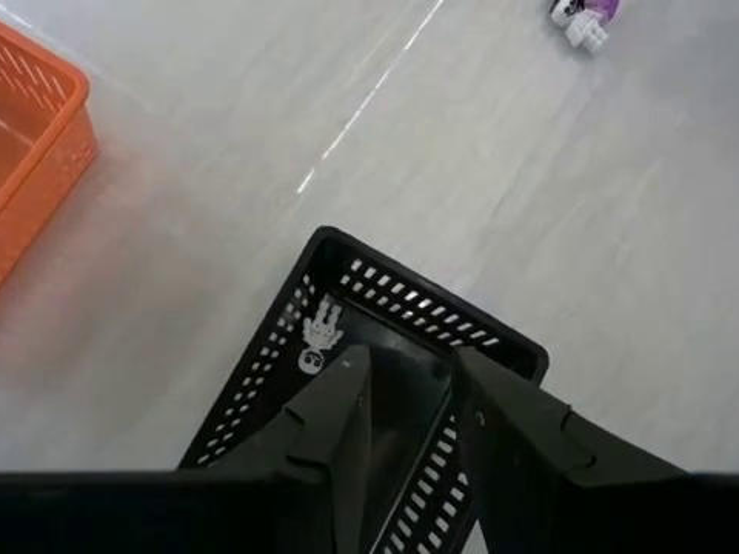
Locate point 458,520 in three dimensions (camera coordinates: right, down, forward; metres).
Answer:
(0.036, 0.098, 0.199)

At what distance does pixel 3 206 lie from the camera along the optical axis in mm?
180

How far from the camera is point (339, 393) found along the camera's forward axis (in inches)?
3.17

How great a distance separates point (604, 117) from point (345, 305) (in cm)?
18.7

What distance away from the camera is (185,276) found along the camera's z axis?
0.801 feet

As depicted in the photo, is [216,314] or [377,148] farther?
[377,148]

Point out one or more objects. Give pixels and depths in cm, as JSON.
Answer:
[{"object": "black tray", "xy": [379, 305], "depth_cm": 24.5}]

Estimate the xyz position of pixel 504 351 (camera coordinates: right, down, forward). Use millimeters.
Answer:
(59, 33, 219)

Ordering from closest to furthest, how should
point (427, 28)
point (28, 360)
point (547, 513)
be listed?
point (547, 513) → point (28, 360) → point (427, 28)

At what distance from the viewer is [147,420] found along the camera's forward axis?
23.4 cm

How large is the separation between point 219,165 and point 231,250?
44mm

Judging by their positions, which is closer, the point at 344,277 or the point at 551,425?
the point at 551,425

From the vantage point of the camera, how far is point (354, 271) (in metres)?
0.223

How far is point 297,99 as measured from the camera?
10.34 inches

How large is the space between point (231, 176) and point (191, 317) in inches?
2.90

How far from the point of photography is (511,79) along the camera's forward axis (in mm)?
282

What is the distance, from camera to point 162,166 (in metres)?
0.248
